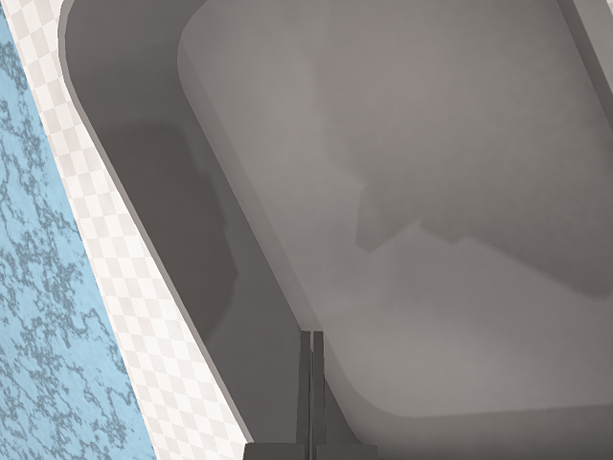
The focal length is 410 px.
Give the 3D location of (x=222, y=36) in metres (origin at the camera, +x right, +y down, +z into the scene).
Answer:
(-0.036, -0.082, 0.177)

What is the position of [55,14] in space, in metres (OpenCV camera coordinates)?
(-0.140, -0.120, 0.230)

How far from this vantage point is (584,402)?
0.483ft

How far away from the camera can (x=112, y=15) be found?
0.507 feet

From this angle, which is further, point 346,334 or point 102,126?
point 346,334

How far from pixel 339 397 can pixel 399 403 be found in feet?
0.10

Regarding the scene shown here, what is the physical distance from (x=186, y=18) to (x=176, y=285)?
0.12m

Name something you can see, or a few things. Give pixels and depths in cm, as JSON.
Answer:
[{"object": "bin", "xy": [374, 207], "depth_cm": 16.5}]

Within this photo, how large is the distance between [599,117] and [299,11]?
10.7cm

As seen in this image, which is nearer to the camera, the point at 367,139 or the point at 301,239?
the point at 367,139

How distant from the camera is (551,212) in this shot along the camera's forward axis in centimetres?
13.4

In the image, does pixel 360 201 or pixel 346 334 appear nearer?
pixel 360 201

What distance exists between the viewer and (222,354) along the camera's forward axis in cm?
16.5

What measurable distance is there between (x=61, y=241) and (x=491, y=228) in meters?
2.25

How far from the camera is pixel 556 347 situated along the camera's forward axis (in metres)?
0.15

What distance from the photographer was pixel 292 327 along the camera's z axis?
20.1 cm

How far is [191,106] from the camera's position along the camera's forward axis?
0.20 metres

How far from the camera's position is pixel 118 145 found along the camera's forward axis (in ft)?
0.52
